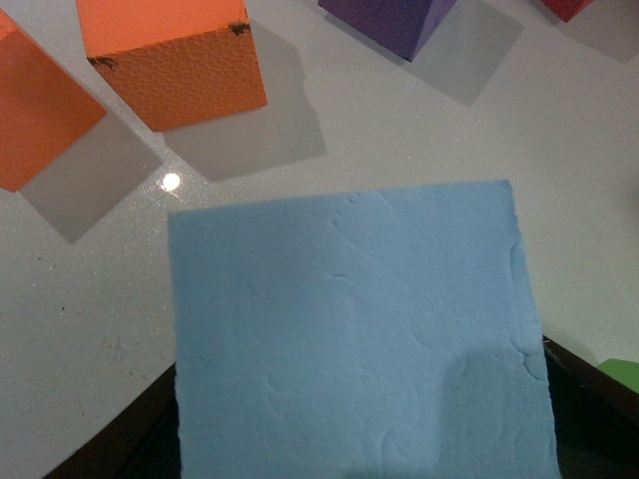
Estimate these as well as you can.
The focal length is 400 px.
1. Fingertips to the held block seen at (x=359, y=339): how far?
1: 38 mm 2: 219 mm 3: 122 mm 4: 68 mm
1: 38 mm
